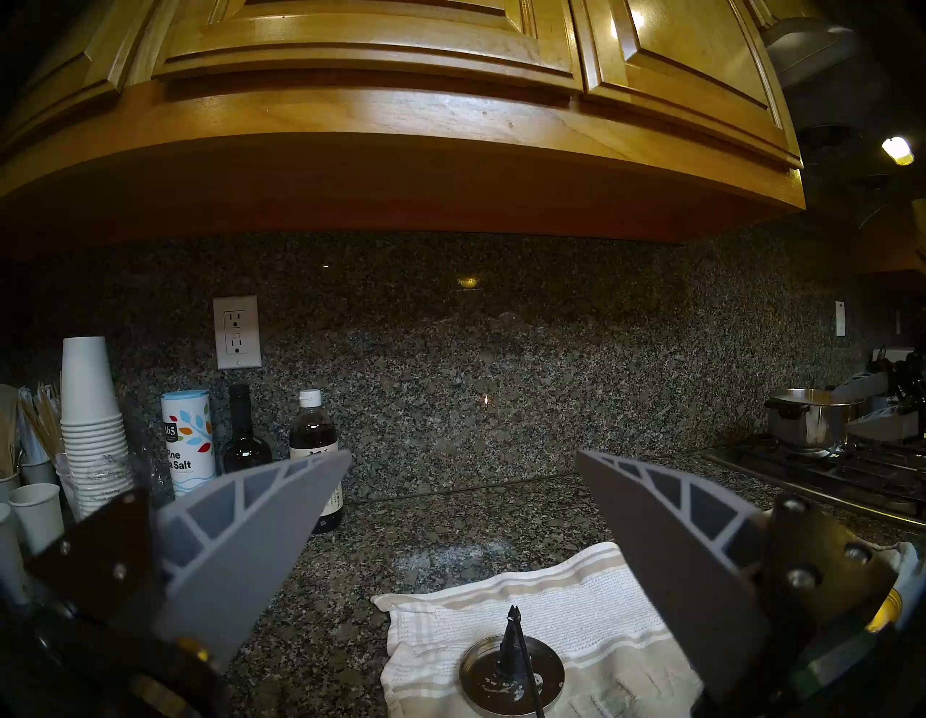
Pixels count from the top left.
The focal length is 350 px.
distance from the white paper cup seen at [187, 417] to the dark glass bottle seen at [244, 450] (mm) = 91
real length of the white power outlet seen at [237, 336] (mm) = 110
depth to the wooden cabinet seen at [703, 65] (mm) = 341
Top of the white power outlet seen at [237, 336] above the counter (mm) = 336
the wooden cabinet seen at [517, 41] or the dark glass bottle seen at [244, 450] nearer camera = wooden cabinet
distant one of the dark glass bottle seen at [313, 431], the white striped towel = dark glass bottle
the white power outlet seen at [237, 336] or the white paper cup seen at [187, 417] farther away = white power outlet
